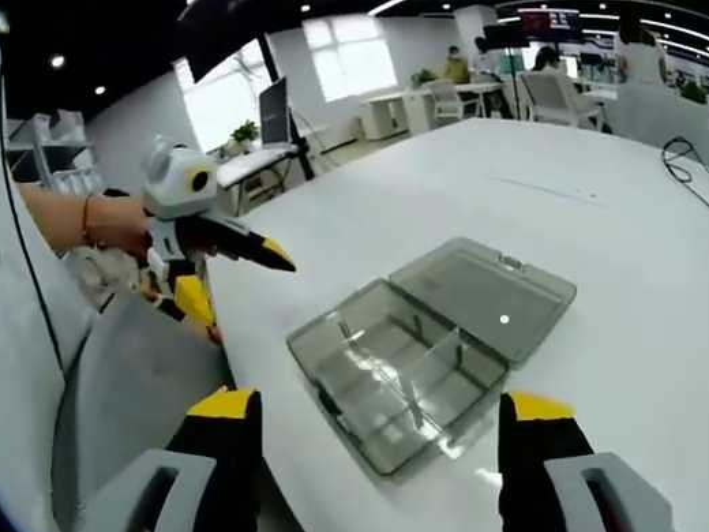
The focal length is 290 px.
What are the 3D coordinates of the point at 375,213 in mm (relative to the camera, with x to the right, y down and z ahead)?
(39, -98, 532)

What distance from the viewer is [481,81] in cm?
316.5

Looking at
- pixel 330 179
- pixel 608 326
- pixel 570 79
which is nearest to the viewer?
pixel 608 326

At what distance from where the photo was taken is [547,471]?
63 millimetres

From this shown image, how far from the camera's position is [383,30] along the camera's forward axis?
4171 millimetres

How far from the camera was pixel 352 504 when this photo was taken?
0.160m

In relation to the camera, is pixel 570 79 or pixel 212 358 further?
pixel 570 79

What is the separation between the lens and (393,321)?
11.86 inches

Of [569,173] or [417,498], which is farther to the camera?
[569,173]

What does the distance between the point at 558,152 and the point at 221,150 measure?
3384mm

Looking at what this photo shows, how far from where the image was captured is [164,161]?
0.221 metres

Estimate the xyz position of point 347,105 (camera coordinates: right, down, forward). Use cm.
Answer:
(-18.8, -285.8, 459.6)

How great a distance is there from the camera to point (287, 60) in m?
3.922

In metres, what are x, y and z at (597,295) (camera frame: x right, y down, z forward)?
(0.258, 0.032, 0.226)

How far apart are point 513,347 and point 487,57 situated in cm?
435.6

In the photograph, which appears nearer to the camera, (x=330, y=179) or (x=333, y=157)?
(x=330, y=179)

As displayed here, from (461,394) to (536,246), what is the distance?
9.09 inches

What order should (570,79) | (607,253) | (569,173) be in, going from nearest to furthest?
(607,253), (569,173), (570,79)

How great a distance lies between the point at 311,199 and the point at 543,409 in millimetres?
680

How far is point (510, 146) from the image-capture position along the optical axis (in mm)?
668

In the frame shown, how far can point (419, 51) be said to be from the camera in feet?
14.866

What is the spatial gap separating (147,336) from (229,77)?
16.343 ft

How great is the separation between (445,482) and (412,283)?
0.649ft
